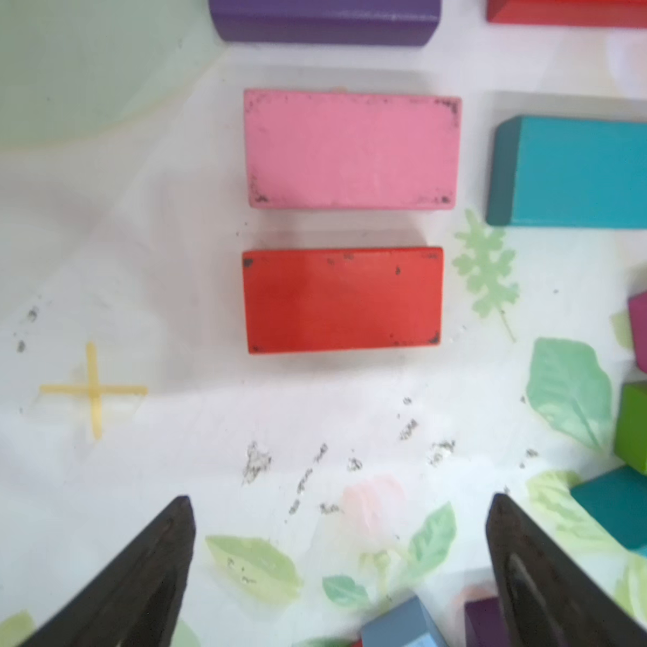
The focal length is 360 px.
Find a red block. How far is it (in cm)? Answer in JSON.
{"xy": [325, 300], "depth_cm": 11.0}
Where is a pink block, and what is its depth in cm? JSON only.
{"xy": [336, 149], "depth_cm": 10.2}
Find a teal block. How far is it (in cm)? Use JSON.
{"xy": [595, 173], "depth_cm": 10.8}
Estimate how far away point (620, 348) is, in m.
0.14
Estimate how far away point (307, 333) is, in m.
0.11
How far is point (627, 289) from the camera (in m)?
0.14
